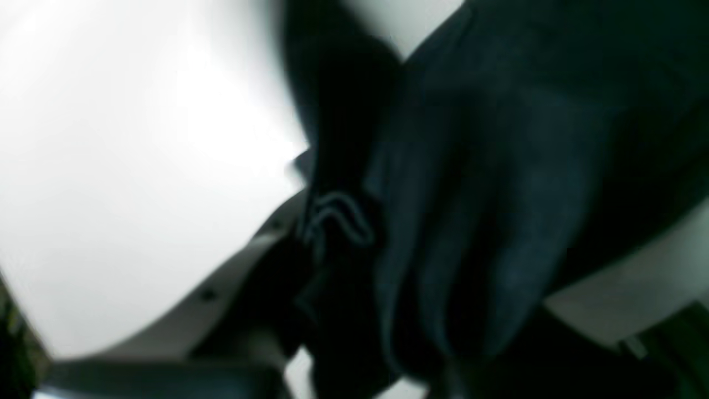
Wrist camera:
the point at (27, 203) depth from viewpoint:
31.6 centimetres
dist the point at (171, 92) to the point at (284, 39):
10.1 centimetres
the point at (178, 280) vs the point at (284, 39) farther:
the point at (178, 280)
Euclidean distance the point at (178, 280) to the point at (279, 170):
14.7 centimetres
